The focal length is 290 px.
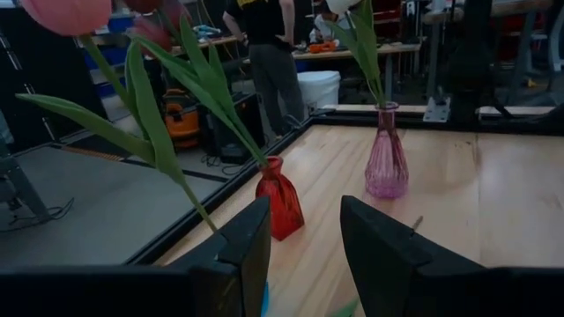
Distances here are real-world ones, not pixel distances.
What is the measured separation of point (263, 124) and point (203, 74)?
257.7 cm

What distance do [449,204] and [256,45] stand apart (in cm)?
209.0

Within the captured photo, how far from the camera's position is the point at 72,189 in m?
2.525

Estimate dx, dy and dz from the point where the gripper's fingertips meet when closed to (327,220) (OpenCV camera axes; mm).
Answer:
(56, 71, 320)

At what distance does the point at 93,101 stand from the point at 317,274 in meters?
4.493

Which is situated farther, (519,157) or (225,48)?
(225,48)

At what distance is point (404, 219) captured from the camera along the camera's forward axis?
16.02 inches

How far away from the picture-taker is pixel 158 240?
420 millimetres

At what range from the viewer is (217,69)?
337mm

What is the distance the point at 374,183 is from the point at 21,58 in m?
4.418

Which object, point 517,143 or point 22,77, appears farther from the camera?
point 22,77

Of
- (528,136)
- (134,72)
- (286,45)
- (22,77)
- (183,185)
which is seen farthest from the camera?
(22,77)

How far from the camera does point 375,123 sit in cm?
72.5

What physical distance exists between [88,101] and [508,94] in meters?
4.829

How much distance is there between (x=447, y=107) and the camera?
2.309ft

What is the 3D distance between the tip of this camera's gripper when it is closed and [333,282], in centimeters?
25.7

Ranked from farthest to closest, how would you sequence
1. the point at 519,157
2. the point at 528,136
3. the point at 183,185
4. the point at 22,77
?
the point at 22,77 > the point at 528,136 > the point at 519,157 > the point at 183,185

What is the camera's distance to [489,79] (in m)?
0.564

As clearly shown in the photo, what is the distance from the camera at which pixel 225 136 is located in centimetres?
256.7

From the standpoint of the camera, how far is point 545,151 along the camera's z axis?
508 millimetres

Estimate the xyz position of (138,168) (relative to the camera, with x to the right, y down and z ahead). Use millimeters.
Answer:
(-1406, 75, 2755)

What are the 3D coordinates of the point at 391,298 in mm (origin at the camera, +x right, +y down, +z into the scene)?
(26, 33, 68)

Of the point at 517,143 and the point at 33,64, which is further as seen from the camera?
the point at 33,64

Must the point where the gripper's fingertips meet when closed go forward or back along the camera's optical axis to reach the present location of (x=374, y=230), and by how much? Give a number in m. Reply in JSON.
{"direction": "back", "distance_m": 0.033}

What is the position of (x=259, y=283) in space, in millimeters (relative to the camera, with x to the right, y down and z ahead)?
(-7, 35, 80)

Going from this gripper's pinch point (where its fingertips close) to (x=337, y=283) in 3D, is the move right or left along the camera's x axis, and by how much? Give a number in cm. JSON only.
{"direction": "right", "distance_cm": 5.1}

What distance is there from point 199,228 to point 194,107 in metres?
2.537
